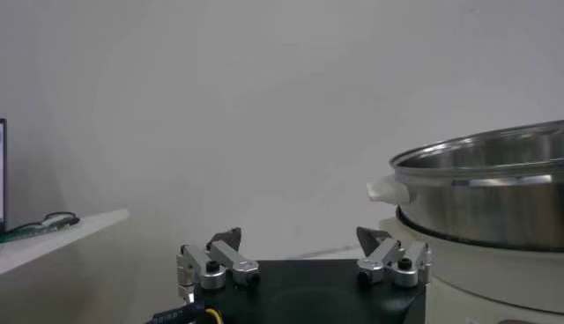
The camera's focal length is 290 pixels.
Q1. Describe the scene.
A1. A gripper with two metal jaws is at the bottom of the view, in front of a plain pale wall. A shiny metal pot with a white handle sits on a pale base on the right. On the left, a white surface holds some cables and the edge of a screen.

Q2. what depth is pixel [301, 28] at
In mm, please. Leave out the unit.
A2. 627

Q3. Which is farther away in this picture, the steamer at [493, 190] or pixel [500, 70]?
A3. pixel [500, 70]

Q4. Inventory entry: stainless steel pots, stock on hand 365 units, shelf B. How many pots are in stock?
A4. The inventory entry lists 365 units in stock.

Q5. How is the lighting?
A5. The lighting is dim and fairly even, giving the wall a grey look.

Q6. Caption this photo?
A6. A robot gripper's open jaws face a plain wall, with a metal pot on the right.

